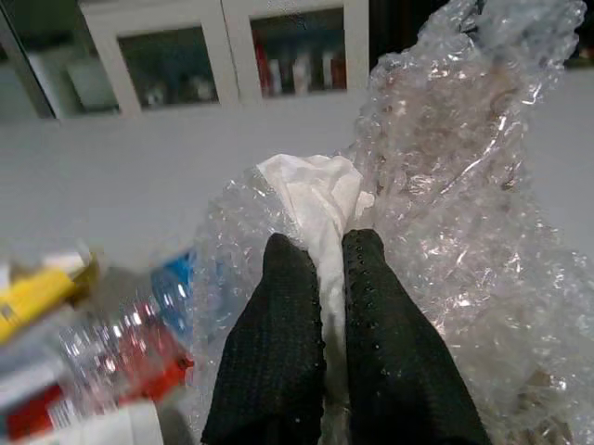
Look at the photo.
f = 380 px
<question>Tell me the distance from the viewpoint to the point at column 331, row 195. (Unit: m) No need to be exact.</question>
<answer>The camera is 0.11 m from the point at column 331, row 195.</answer>
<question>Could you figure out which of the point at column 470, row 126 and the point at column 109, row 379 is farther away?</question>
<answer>I think the point at column 109, row 379.</answer>
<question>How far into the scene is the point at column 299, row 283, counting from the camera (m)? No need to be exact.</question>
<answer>Somewhere near 0.07 m.</answer>
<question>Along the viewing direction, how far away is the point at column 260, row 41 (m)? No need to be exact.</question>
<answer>I'd say 1.00 m.</answer>
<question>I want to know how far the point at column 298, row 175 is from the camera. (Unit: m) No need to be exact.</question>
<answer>Roughly 0.11 m.</answer>
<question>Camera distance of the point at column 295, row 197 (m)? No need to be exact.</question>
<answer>I'd say 0.11 m.</answer>
